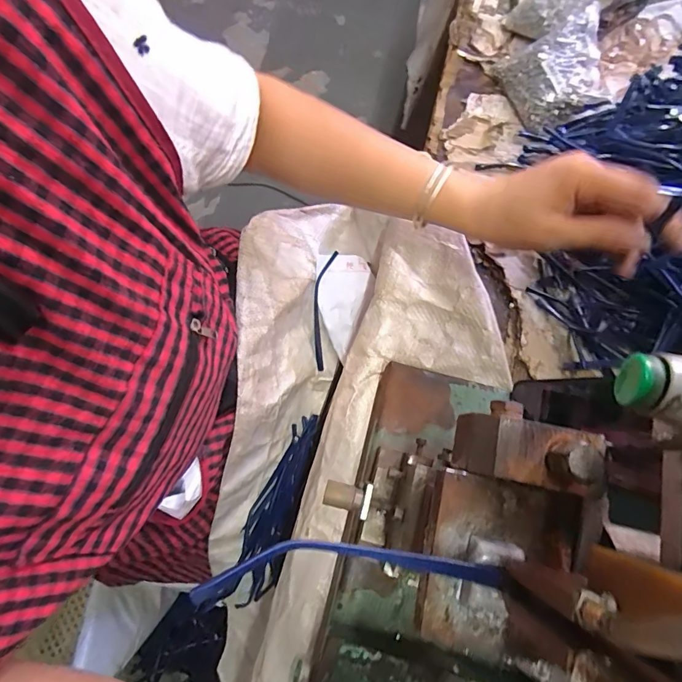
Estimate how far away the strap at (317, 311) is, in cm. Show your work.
Edges: (335, 251), (320, 371)
Physical size ≈ 15.6 cm
Size in pixels = √((335 − 320)² + (371 − 251)²) = 121 px
Focal length ≈ 420 px
Depth = focal length × physical size ÷ size in pixels = 420 × 15.6 ÷ 121 = 54.1 cm
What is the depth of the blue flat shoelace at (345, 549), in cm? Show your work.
Edges: (191, 589), (500, 571)
Physical size ≈ 13.7 cm
Size in pixels = √((500 − 191)² + (589 − 571)²) = 310 px
Depth = focal length × physical size ÷ size in pixels = 420 × 13.7 ÷ 310 = 18.6 cm
